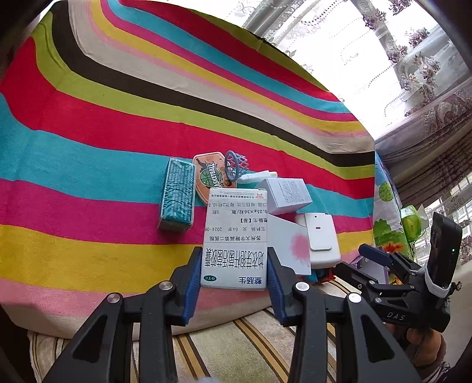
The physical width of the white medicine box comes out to 39 millimeters.
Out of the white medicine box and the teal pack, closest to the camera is the white medicine box.
